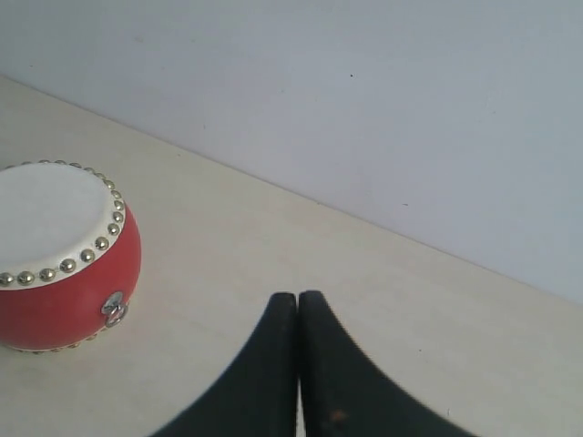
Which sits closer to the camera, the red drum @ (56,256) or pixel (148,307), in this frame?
the red drum @ (56,256)

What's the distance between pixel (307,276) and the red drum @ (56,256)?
approximately 9.4 inches

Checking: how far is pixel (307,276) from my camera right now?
approximately 18.2 inches

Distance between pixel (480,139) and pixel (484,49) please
approximately 3.3 inches

